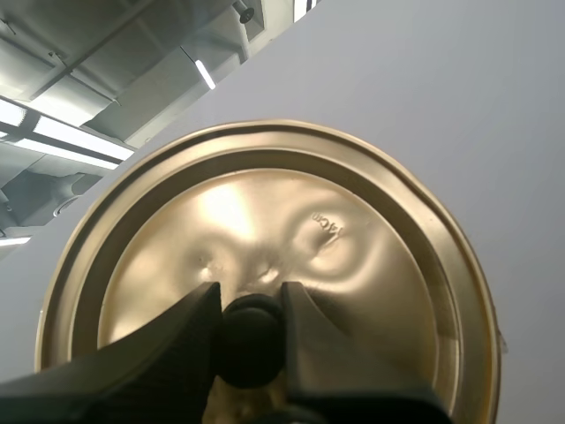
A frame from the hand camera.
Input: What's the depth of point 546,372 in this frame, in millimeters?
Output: 267 mm.
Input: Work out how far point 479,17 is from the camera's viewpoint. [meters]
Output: 0.313 m.
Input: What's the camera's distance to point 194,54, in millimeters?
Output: 1636 mm.
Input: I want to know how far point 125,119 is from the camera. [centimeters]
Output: 167.5 cm.
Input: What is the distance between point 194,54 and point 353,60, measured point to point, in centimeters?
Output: 153.9 cm.
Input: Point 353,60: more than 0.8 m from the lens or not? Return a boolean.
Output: False
